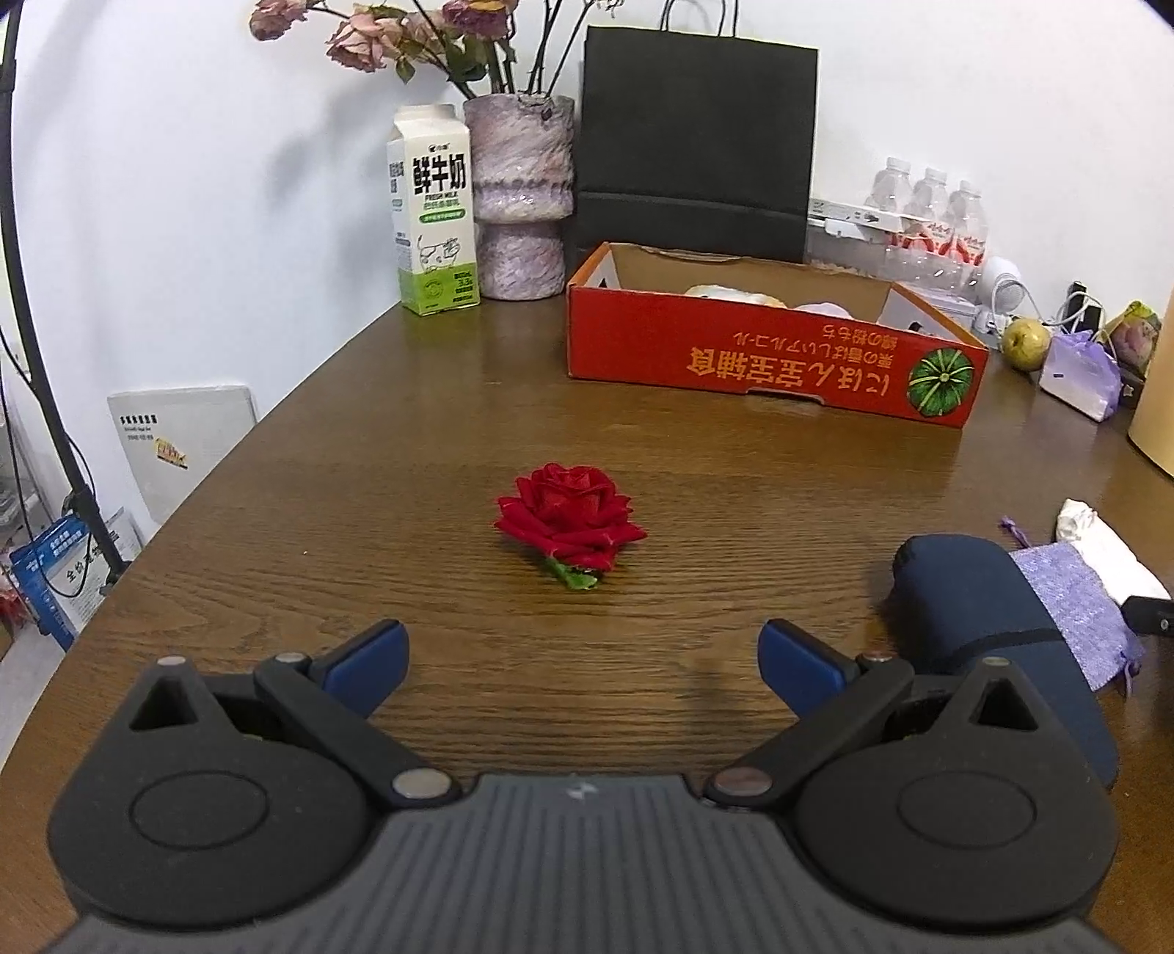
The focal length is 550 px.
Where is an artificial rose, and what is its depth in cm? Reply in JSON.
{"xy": [572, 514], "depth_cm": 21.5}
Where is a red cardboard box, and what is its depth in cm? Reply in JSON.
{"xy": [902, 359], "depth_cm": 34.2}
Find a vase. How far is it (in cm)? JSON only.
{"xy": [519, 137], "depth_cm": 47.9}
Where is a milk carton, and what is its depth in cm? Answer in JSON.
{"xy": [430, 170], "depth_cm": 47.1}
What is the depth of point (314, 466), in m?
0.299
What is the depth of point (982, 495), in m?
0.286
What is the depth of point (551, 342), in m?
0.471
